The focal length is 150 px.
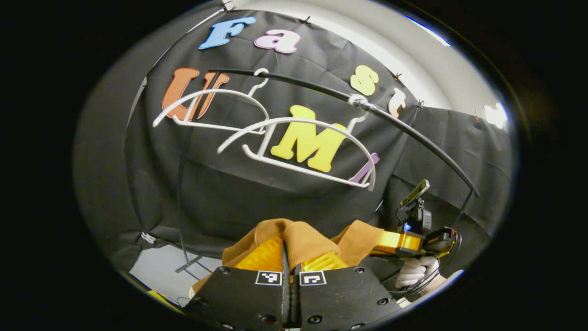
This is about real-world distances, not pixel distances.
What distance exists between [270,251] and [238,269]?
0.040 meters

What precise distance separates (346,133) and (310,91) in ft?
1.560

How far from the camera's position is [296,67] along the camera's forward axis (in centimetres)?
52.7

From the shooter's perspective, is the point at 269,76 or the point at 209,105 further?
the point at 209,105

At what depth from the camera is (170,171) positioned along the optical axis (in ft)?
1.815

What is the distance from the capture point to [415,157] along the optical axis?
79.3cm

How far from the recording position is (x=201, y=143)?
543 millimetres

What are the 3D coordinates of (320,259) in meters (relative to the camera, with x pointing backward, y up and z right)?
(-0.087, -0.074, 0.020)

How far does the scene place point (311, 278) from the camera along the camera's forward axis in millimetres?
59

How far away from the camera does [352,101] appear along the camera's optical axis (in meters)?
0.228

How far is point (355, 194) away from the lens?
861mm

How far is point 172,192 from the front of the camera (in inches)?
24.06

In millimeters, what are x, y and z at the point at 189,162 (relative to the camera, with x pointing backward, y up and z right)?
(-559, 32, -476)

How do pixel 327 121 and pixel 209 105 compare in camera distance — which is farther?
pixel 327 121

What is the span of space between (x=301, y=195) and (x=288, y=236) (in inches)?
27.45

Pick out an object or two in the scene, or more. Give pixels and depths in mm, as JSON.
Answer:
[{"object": "cloth", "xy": [303, 241], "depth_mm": 110}]

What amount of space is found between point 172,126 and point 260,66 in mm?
499
